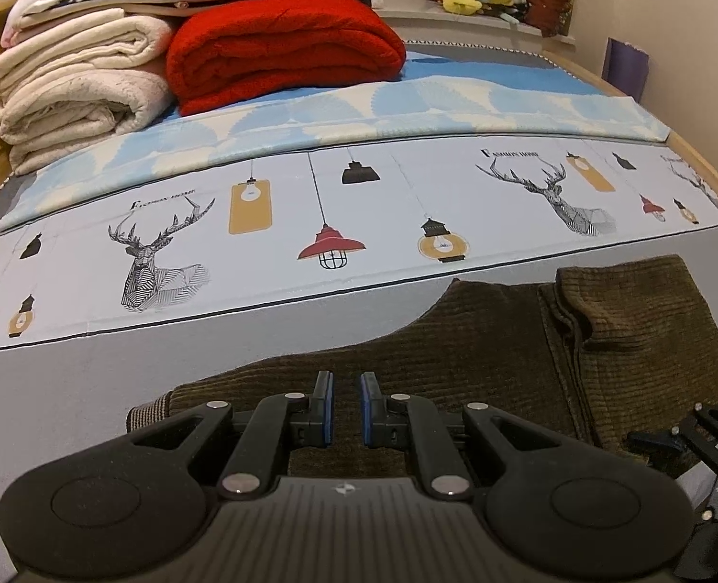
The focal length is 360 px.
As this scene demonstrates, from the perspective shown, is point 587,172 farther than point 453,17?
No

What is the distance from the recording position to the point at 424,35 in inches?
43.68

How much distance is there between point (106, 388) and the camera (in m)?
0.303

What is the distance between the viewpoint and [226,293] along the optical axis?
385mm

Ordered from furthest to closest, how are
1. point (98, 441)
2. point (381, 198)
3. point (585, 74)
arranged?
point (585, 74)
point (381, 198)
point (98, 441)

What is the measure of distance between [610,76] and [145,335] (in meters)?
1.759

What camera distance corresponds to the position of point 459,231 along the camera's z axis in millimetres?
450

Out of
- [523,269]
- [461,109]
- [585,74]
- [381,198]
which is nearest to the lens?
[523,269]

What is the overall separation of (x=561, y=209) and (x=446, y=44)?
106.8cm

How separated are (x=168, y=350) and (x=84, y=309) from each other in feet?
0.549

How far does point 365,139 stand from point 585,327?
487 millimetres

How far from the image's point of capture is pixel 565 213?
47.9 centimetres

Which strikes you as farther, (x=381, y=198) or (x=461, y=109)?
(x=461, y=109)

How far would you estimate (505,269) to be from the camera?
40.6cm

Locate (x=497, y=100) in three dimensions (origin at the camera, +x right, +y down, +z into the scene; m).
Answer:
(0.351, -0.478, 0.752)

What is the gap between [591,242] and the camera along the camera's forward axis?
17.34 inches

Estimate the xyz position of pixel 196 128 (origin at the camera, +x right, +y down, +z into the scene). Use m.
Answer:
(-0.357, -0.362, 0.670)

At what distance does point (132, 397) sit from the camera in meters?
0.299

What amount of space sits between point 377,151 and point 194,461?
1.930 feet

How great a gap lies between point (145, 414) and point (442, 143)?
61.4 cm

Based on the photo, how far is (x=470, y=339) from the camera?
0.307 metres

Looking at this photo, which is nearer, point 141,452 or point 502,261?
point 141,452

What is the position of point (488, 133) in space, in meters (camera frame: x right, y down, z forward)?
(0.262, -0.318, 0.636)
